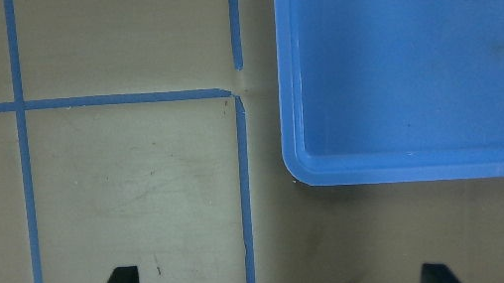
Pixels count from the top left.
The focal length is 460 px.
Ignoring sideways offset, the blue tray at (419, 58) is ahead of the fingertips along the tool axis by 0.334 m.
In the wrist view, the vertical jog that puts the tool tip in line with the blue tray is 0.072 m up.
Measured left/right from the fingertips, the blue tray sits 0.170 m right.
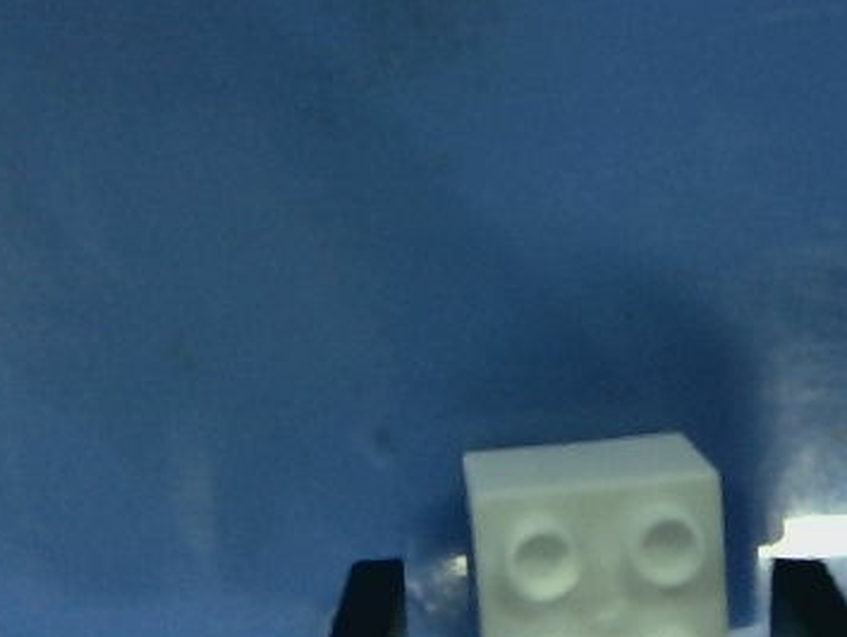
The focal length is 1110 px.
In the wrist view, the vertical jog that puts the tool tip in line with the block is 0.016 m up.
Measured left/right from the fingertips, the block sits 0.001 m left.
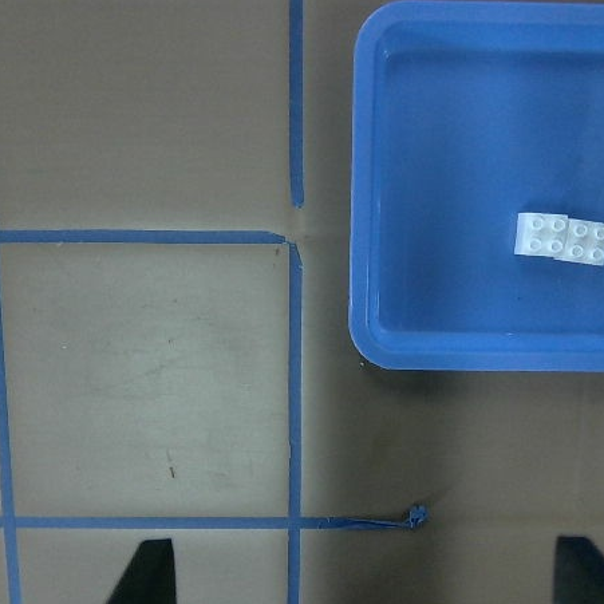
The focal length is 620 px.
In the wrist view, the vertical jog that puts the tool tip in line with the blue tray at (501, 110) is 0.185 m up.
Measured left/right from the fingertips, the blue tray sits 0.127 m right.
